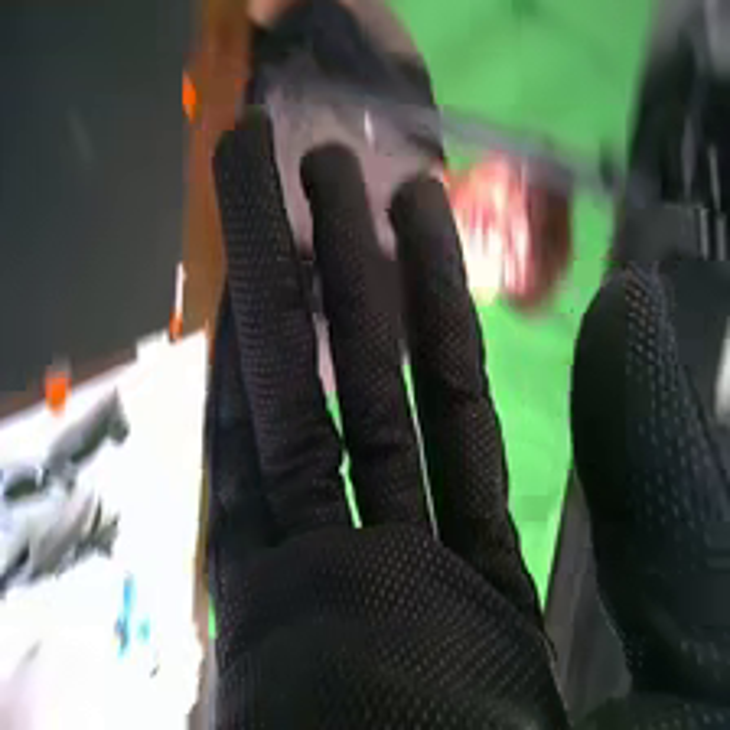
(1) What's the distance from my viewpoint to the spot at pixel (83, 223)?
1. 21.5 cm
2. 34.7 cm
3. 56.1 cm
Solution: 1. 21.5 cm
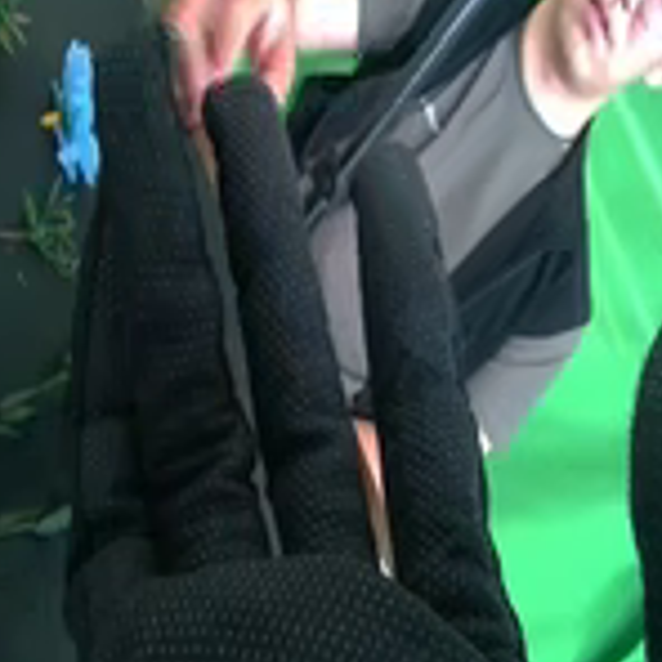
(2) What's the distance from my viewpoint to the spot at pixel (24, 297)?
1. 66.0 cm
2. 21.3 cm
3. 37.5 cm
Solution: 2. 21.3 cm
